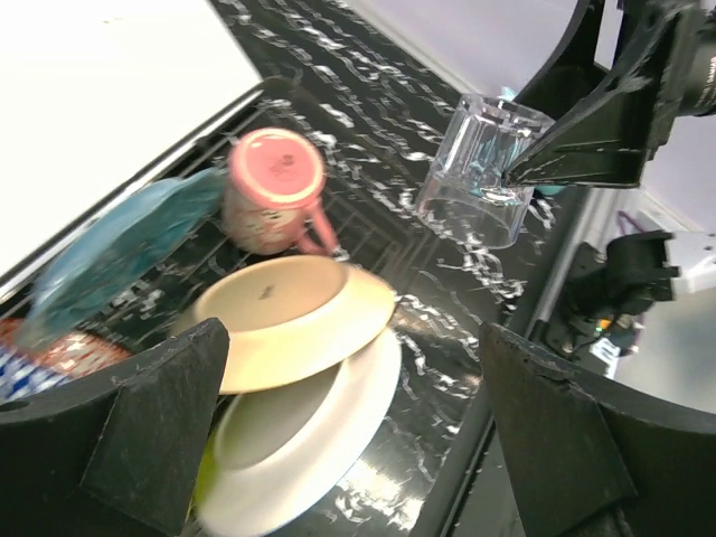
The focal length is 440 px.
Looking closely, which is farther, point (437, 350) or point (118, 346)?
point (437, 350)

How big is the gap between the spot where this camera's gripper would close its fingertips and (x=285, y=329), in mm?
178

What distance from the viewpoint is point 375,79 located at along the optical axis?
676mm

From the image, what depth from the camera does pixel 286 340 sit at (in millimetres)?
313

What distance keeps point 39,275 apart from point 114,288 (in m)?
0.062

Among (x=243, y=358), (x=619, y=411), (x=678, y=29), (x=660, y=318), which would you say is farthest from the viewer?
(x=660, y=318)

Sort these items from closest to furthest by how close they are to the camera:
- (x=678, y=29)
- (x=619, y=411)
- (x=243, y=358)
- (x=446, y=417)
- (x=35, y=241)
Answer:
(x=619, y=411) < (x=678, y=29) < (x=243, y=358) < (x=35, y=241) < (x=446, y=417)

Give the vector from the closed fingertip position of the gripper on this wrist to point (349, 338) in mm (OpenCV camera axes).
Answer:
(-5, 29, 173)

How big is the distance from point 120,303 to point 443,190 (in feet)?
1.121

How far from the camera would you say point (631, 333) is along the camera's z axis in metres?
0.634

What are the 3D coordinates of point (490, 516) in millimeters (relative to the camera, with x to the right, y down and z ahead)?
(145, 269, 477)

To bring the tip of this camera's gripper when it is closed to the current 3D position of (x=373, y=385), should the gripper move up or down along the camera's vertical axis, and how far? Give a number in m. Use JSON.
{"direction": "down", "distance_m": 0.058}

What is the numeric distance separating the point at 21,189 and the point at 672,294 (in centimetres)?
68.1

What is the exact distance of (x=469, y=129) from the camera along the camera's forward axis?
11.53 inches

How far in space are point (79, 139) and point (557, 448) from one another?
486mm

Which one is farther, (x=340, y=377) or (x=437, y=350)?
(x=437, y=350)

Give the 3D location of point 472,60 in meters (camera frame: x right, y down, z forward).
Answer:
(0.203, -0.379, 0.776)

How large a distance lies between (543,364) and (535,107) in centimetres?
28.3

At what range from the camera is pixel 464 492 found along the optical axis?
0.481 metres

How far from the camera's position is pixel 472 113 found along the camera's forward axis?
29.2 centimetres

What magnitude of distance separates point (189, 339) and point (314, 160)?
1.046 feet

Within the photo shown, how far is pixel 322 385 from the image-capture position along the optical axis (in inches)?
12.37

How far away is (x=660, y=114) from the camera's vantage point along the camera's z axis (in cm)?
25.0

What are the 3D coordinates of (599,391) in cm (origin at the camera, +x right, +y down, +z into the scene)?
(4.8, 2.4, 8.6)

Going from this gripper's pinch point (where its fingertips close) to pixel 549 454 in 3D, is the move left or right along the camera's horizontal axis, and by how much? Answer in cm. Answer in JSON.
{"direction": "right", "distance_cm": 4.4}

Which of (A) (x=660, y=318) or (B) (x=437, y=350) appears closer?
(B) (x=437, y=350)

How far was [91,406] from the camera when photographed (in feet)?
0.243
